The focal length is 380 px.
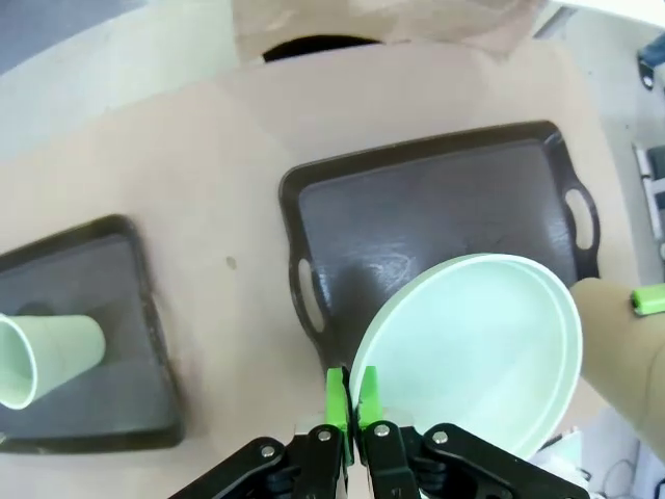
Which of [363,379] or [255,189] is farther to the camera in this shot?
[255,189]

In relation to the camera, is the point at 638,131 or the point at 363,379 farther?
the point at 638,131

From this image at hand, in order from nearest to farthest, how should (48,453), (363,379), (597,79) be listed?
1. (363,379)
2. (48,453)
3. (597,79)

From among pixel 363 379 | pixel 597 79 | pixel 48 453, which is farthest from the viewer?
pixel 597 79

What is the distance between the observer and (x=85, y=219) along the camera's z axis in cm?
41.4

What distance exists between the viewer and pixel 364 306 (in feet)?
1.413

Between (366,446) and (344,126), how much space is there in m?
0.408

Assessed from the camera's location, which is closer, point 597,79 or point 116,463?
point 116,463

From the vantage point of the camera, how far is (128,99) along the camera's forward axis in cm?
128.5

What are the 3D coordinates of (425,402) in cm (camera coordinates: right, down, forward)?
(4.2, 6.6, 15.7)

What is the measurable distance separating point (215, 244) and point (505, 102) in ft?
1.412

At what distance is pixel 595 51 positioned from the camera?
144.8cm

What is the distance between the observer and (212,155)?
43.1 centimetres

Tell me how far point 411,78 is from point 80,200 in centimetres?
46.5

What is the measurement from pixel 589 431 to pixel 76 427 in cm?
189.3

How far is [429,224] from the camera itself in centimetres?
44.0

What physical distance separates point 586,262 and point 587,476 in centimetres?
50.0

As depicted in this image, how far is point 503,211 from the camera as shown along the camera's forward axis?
44.8 cm

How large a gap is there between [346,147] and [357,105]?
5.9 centimetres

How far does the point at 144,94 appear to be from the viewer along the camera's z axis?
1290mm

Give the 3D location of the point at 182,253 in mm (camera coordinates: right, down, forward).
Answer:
(-177, -3, 422)

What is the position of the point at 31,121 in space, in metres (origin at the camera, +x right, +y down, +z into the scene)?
(-1.370, -0.612, 1.248)

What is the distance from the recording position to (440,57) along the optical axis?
1.503ft
